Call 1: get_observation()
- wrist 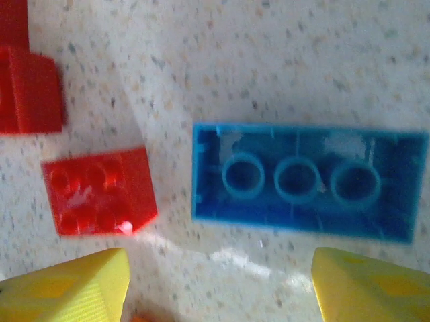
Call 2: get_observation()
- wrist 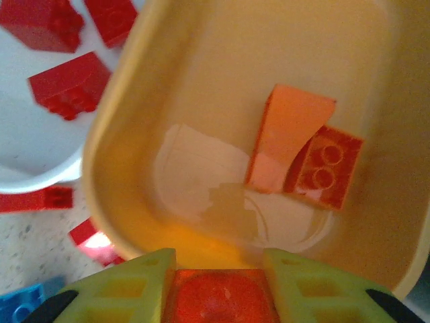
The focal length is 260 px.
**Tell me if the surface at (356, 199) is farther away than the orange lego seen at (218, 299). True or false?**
true

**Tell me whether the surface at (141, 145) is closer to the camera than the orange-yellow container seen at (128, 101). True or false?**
false

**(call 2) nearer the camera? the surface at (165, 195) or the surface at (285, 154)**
It looks like the surface at (285, 154) is nearer.

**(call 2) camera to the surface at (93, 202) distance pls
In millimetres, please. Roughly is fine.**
Maybe 119 millimeters.

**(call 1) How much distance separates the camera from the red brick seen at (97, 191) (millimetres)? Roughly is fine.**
Its depth is about 98 millimeters.

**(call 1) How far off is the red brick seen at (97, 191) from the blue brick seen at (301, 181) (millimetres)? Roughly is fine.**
Roughly 73 millimeters in a straight line.

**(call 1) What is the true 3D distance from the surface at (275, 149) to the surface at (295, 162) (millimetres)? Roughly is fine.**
My estimate is 18 millimeters.

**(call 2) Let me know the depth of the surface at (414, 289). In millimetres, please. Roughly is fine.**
Close to 167 millimeters.

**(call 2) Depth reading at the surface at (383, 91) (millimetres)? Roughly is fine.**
Around 183 millimeters.

